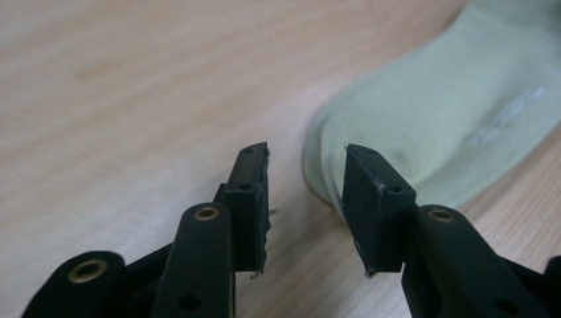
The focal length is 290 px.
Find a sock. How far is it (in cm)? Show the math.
Pixel: (454, 110)
Edges: (409, 55), (494, 179)
Size in pixels = √((494 − 409)² + (179 − 55)²) = 150 px
Actual size ≈ 8.6 cm
Distance from the camera = focal length × actual size ÷ size in pixels = 290 × 8.6 ÷ 150 = 16.6 cm
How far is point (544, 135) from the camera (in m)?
0.15
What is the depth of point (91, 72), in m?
0.16
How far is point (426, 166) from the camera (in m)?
0.14
